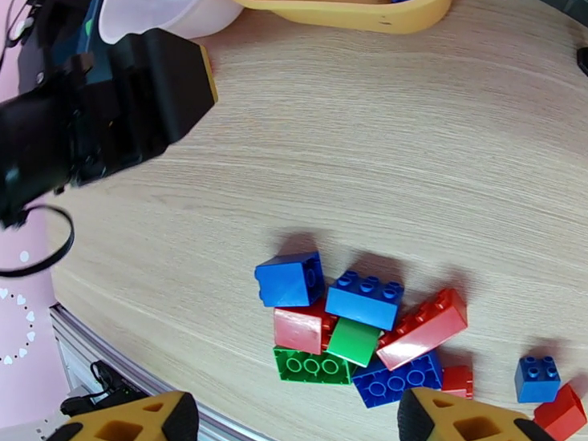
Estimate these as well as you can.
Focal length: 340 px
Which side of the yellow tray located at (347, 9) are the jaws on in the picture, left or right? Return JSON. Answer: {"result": "left"}
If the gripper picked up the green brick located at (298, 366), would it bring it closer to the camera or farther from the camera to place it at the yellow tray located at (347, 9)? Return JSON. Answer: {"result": "closer"}
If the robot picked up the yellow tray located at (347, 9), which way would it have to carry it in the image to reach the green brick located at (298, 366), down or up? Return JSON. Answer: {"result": "down"}
